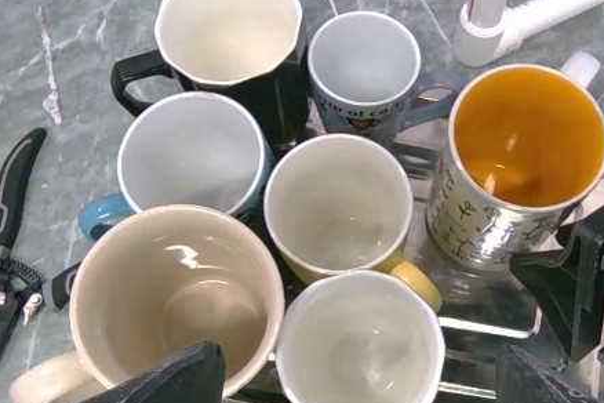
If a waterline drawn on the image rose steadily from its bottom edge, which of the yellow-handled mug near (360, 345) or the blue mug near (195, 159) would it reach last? the blue mug
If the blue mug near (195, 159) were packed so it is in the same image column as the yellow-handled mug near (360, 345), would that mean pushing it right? yes
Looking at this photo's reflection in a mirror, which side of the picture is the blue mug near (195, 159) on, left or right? right
